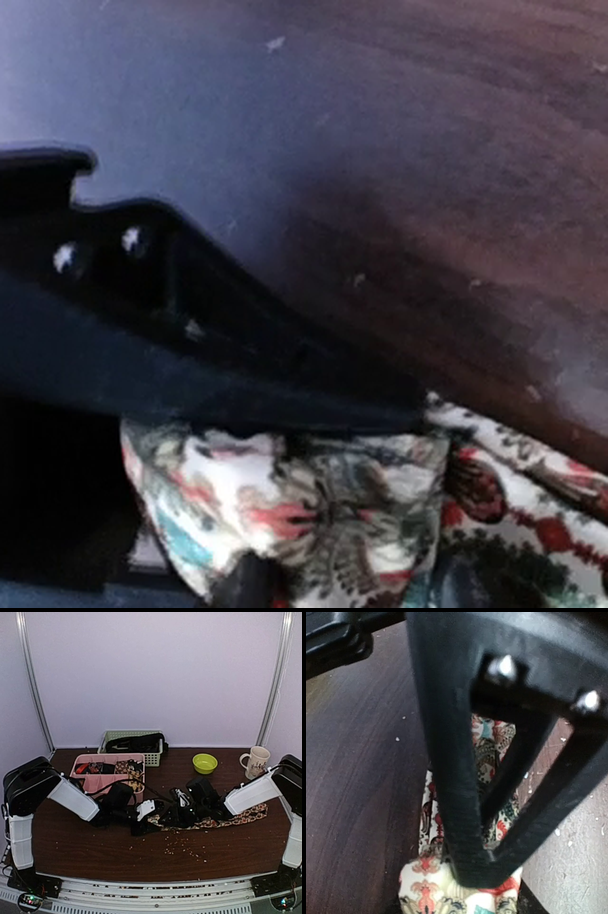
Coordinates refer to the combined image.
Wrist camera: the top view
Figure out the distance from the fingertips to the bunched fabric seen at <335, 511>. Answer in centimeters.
~1.2 cm
